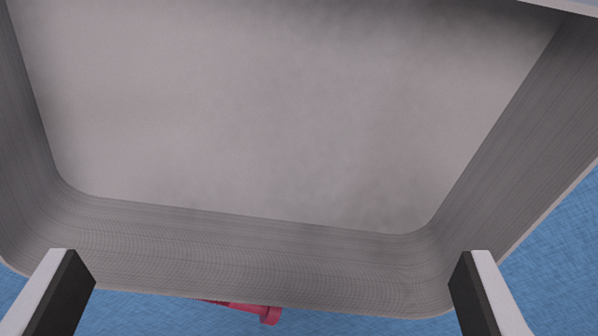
Depth reading at point (209, 237)? A rough figure will do.
Approx. 22 centimeters
Depth reading at the bin at (291, 142)? A rough figure will do.
Approx. 20 centimeters
Depth reading at point (120, 107)? A rough figure will do.
Approx. 19 centimeters
